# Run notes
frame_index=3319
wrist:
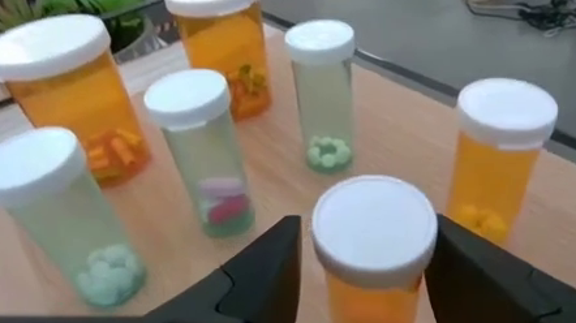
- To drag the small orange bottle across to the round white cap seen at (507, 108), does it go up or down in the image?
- up
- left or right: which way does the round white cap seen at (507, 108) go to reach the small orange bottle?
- left
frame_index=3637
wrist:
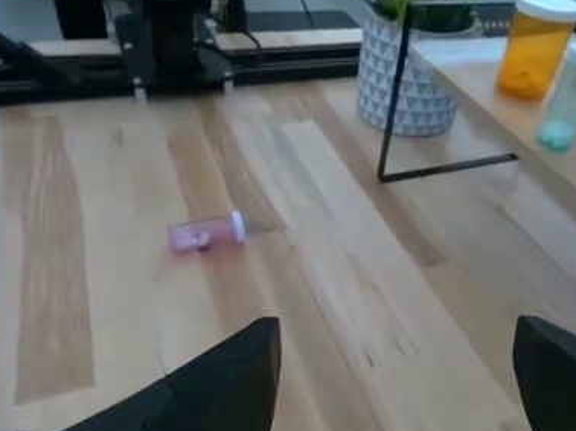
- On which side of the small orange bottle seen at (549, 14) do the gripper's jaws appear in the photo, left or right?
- left
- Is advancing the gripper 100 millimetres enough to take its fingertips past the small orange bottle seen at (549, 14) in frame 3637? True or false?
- false
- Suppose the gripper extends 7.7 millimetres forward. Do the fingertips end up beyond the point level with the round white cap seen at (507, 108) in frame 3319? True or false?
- false
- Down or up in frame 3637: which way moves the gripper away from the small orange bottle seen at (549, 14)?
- down
